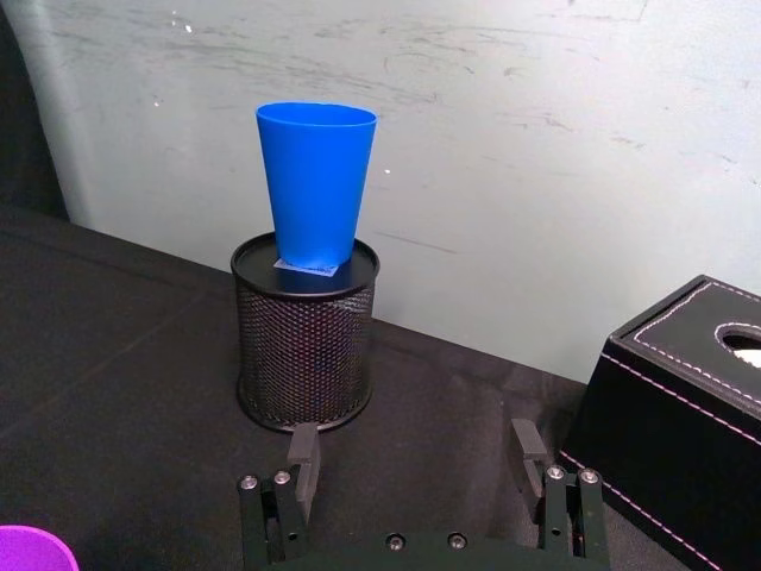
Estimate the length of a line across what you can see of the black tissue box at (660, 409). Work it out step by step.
Actual size ~ 12.5 cm
Endpoints: (660, 302), (660, 544)
Size in the image = 544 - 302 = 242 px
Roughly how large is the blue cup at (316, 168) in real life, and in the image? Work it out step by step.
Actual size ~ 9.3 cm
Endpoints: (316, 104), (316, 267)
Size in the image = 267 - 104 = 163 px
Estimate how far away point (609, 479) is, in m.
0.251
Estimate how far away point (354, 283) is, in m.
0.249
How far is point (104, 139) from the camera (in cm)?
82.0
